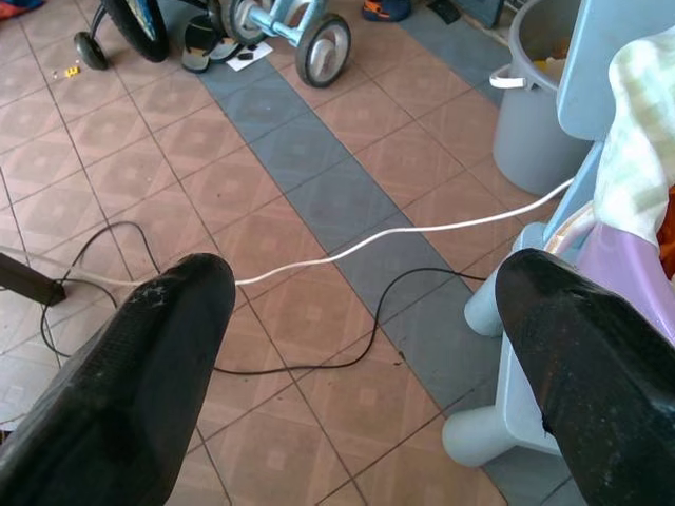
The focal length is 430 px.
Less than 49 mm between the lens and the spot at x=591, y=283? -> No.
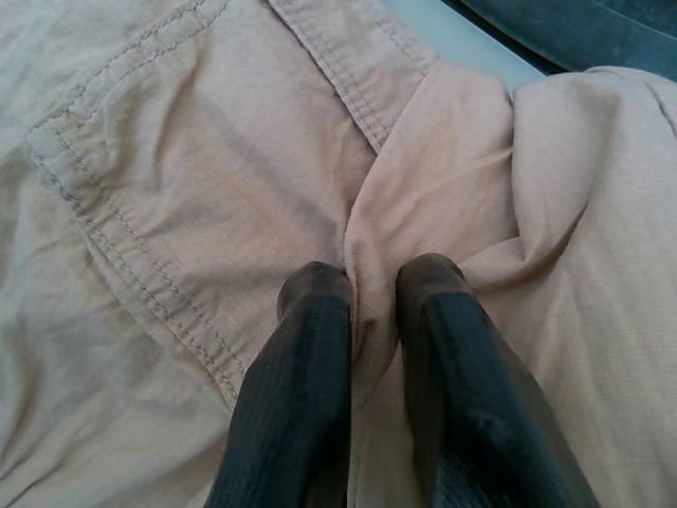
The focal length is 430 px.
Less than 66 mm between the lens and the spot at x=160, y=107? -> No.
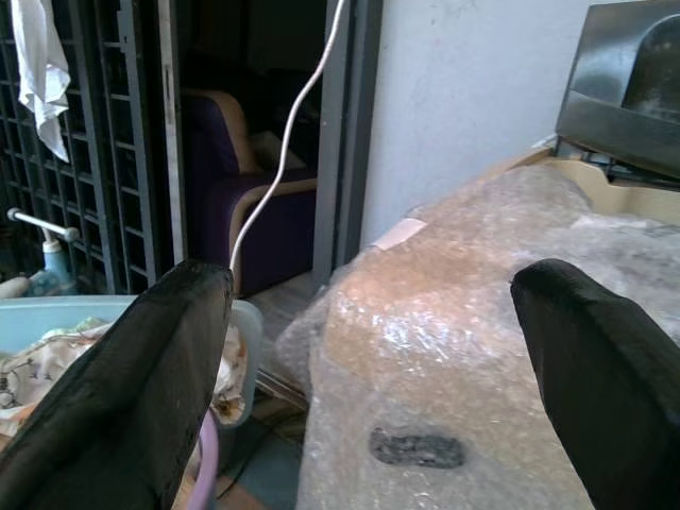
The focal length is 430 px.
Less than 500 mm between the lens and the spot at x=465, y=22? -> No.
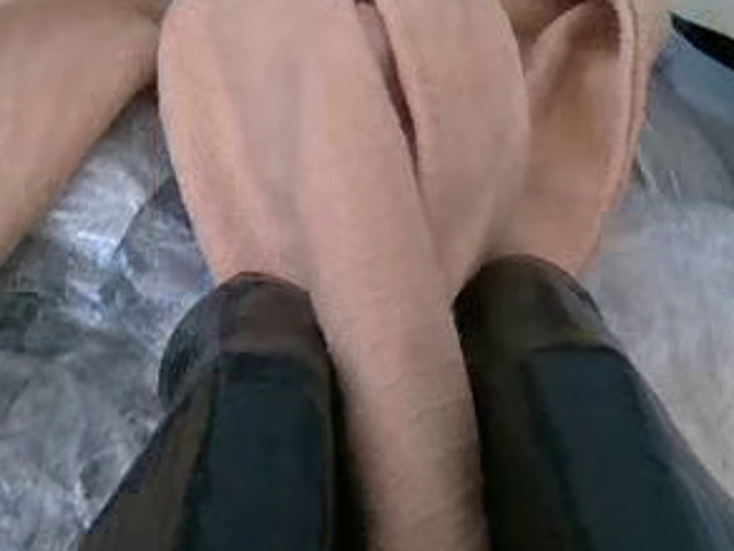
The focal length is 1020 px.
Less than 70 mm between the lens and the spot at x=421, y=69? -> No.
